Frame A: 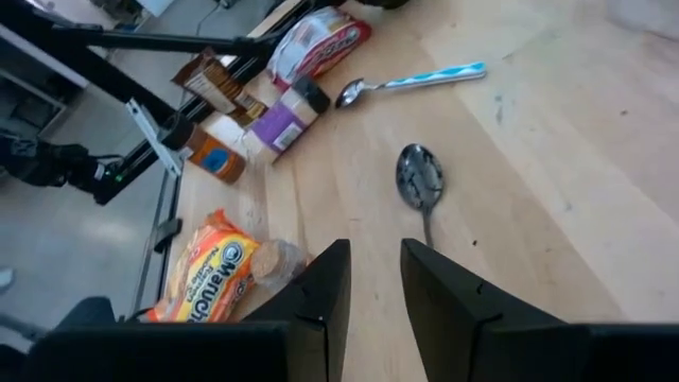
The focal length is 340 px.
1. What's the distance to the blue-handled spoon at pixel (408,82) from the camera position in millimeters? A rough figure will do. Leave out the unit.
343
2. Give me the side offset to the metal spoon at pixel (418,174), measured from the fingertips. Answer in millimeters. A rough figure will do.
right 50
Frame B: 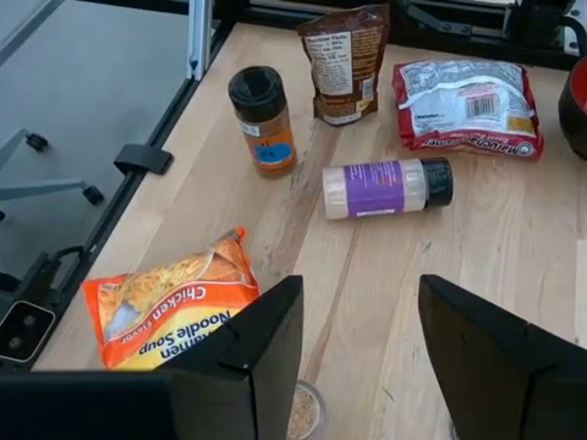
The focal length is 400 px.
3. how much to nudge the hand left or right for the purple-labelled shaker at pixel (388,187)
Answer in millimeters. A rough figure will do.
right 45
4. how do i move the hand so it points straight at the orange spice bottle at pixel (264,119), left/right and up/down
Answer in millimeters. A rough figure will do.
left 58, up 21
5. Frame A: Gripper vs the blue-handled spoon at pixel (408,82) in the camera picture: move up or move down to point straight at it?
up
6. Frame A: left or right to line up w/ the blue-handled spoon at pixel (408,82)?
right
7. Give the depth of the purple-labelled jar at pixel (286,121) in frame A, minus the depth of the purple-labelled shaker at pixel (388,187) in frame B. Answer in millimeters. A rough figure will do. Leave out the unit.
58
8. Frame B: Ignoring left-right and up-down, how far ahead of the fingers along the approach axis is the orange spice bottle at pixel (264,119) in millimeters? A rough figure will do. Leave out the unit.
239
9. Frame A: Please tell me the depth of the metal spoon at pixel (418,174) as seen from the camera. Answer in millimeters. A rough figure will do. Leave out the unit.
271
